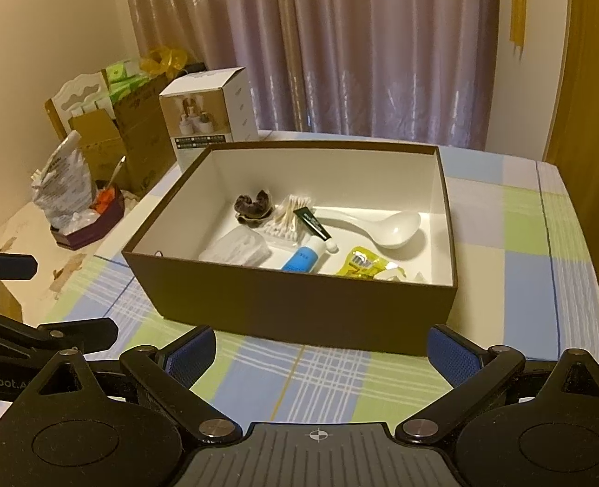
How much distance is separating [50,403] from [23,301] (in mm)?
1205

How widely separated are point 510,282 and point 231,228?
418 millimetres

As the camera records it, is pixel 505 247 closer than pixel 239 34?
Yes

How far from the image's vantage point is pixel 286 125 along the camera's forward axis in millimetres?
1655

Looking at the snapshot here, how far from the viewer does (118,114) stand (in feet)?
3.532

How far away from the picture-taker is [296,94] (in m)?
1.530

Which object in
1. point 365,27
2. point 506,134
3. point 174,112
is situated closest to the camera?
point 174,112

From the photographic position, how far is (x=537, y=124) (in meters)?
0.623

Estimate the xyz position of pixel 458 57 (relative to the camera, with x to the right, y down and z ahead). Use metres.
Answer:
(0.651, -0.775, 1.184)

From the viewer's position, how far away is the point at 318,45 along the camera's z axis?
138.2cm

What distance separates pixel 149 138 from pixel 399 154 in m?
1.164

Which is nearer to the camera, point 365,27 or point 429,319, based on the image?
point 429,319

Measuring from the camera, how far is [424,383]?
32.1 cm

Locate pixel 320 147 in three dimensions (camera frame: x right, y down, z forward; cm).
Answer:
(2.9, -13.6, 47.9)

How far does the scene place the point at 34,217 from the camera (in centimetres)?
125.5

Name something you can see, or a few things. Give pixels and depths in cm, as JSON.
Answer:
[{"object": "brown box", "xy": [300, 309], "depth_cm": 33.1}, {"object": "checked tablecloth", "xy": [319, 369], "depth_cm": 35.3}, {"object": "white spoon", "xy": [384, 227], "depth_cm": 47.7}]

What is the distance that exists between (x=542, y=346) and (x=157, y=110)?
58.74 inches

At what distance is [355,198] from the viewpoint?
52.2 cm
